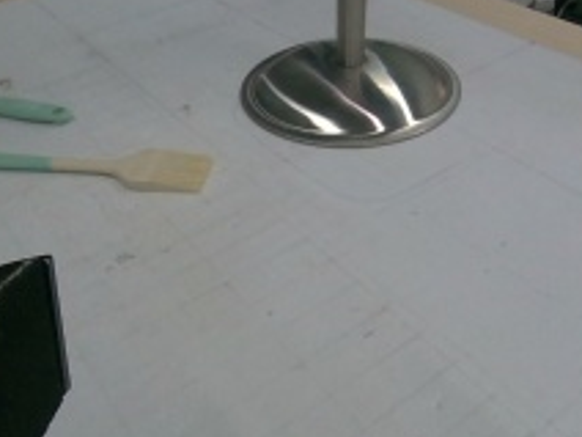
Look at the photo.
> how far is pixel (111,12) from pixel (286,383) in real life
42.9 centimetres
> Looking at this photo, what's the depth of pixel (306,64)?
42.0 centimetres
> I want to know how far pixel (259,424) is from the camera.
22.0 centimetres
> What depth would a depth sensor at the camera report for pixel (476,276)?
27.3 centimetres
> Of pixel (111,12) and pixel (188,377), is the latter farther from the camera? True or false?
False
